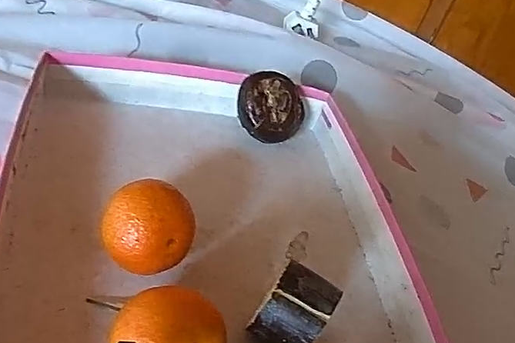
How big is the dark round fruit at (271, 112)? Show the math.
Physical size ~ 4.5 cm
Endpoints: (271, 71), (271, 143)
Size in pixels = 143 - 71 = 72 px
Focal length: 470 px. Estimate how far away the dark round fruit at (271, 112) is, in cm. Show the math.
Depth = focal length * physical size / size in pixels = 470 * 4.5 / 72 = 29.4 cm
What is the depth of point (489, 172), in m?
0.38
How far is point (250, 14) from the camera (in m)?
0.43
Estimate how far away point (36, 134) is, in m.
0.24
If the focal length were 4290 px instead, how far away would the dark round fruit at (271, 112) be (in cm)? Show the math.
Depth = focal length * physical size / size in pixels = 4290 * 4.5 / 72 = 268.1 cm
